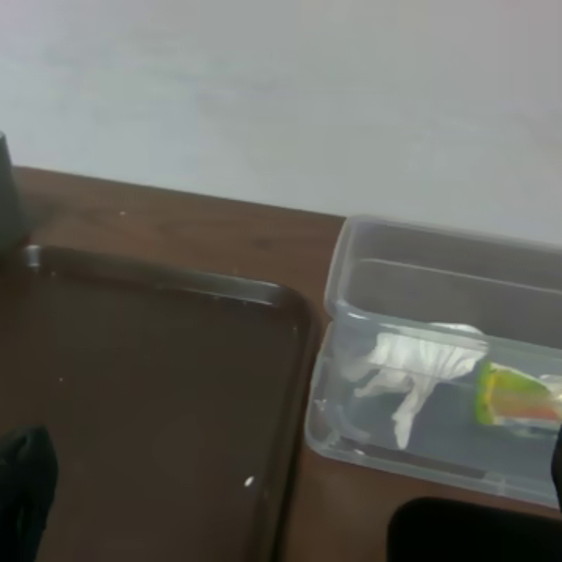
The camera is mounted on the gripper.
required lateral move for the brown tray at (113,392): Left.
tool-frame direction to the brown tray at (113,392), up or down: Down.
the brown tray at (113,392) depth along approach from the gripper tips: 0.197m.
